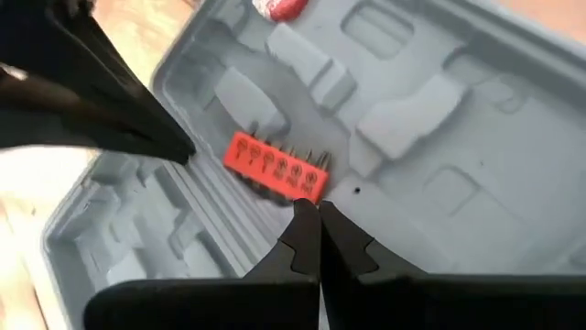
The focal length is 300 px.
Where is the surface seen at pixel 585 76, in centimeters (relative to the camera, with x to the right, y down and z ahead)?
(9.6, -2.9, 9.7)

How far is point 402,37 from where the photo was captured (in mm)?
138

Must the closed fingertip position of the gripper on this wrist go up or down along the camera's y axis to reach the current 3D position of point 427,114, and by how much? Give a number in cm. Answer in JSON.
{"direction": "up", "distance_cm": 4.0}

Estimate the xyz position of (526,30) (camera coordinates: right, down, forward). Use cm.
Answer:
(8.3, -4.8, 10.4)

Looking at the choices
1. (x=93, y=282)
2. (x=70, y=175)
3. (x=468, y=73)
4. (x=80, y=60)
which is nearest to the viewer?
(x=80, y=60)

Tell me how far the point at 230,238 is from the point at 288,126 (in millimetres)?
62

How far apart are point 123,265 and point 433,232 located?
6.61 inches

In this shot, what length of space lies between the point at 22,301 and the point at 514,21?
367 millimetres

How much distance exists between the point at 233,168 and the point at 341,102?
6.1 centimetres

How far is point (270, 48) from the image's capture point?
158mm

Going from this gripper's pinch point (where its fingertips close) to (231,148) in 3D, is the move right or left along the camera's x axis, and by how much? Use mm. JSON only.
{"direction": "left", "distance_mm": 40}

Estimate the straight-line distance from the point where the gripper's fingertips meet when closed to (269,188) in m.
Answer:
0.040

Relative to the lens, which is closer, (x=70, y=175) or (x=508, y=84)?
(x=508, y=84)

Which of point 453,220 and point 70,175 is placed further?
point 70,175

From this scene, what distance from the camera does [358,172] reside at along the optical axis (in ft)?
0.439

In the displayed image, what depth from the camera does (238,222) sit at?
0.137m

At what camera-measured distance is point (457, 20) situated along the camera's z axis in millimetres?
120

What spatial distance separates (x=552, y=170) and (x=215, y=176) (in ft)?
0.454

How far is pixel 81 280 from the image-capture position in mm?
188

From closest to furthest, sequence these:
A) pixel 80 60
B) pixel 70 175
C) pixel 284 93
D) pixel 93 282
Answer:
pixel 80 60
pixel 284 93
pixel 93 282
pixel 70 175

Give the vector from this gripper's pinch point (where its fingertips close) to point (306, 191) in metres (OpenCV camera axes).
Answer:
(-0.004, -0.007, 0.026)

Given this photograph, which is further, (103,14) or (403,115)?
(103,14)

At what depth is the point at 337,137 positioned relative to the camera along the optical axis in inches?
5.59

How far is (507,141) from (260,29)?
0.443ft

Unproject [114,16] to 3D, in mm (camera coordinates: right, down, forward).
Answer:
(-147, -124, 245)

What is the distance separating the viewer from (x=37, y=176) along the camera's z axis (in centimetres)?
26.1

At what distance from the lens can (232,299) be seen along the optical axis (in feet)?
0.115
